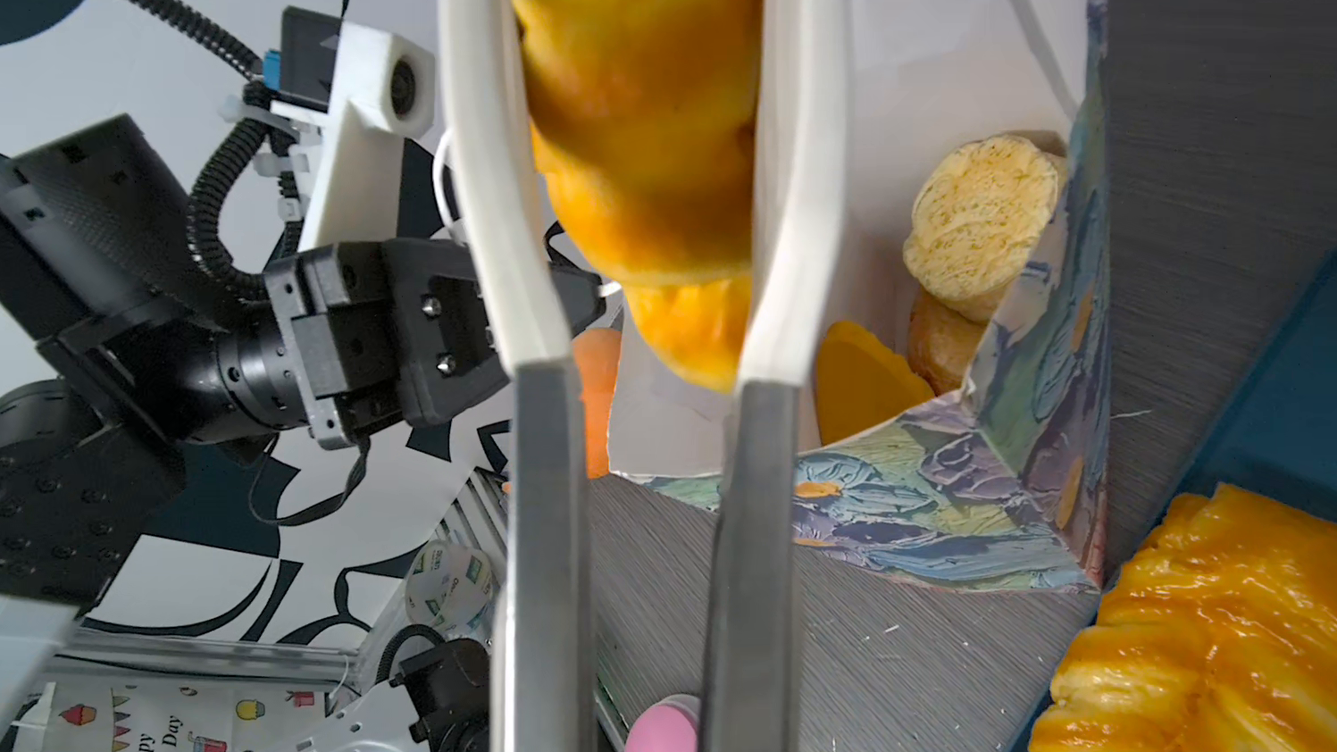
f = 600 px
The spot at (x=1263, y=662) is 0.041 m above the table.
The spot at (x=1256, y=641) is 0.039 m above the table.
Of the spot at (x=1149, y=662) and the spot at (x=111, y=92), the spot at (x=1149, y=662) is lower.
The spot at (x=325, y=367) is 0.328 m above the table.
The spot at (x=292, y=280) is 0.347 m above the table.
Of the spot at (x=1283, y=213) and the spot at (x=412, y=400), the spot at (x=1283, y=213) is lower.
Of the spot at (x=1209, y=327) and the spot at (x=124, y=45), the spot at (x=1209, y=327) is lower.
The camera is 0.403 m above the table.
